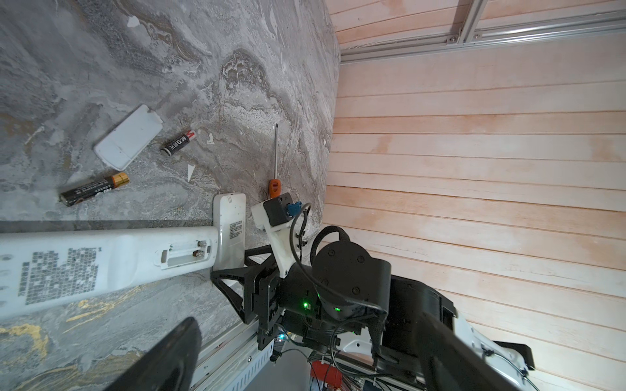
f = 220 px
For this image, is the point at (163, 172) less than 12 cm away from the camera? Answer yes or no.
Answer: No
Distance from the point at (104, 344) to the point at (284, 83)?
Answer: About 43.4 cm
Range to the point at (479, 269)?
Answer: About 66.0 cm
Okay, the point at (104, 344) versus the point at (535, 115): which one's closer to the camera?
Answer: The point at (104, 344)
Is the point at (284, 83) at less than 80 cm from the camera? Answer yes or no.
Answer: Yes
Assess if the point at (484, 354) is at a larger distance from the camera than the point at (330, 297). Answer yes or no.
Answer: Yes
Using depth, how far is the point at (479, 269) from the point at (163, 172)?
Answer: About 83.0 cm
